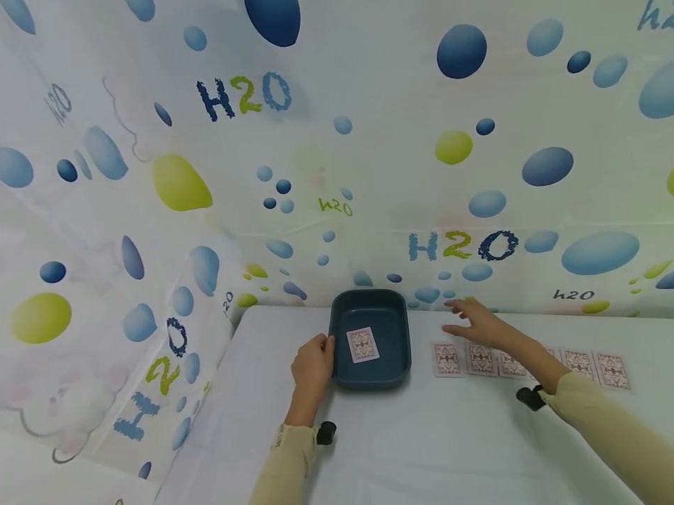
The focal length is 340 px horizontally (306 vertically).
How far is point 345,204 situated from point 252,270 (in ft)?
1.01

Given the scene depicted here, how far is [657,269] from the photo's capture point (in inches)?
25.78

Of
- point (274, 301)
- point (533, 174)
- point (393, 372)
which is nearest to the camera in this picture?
point (533, 174)

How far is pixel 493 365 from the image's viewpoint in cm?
66.2

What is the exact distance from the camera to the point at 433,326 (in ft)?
2.45

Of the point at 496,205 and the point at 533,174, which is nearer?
the point at 533,174

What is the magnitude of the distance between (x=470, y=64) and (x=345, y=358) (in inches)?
24.00

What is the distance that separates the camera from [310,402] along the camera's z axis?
540mm

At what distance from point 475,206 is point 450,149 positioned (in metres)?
0.13

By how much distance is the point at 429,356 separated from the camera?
2.275ft

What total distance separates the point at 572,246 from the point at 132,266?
723mm

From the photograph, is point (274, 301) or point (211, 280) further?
point (274, 301)

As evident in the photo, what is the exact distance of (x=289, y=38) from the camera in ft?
1.41

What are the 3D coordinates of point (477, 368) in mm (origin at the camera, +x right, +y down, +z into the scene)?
(281, 257, 662)

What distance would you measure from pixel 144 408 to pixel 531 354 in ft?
1.81

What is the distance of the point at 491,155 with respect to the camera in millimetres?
487

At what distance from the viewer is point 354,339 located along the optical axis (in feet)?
2.44

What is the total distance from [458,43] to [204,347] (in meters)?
0.68

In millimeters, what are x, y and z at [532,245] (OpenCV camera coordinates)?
(363, -14, 609)

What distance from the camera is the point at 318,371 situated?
1.894 feet

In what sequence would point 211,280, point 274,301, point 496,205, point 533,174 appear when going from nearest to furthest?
1. point 533,174
2. point 496,205
3. point 211,280
4. point 274,301

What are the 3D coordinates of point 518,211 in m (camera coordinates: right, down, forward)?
(0.307, -0.078, 0.555)

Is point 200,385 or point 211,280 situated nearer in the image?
point 200,385
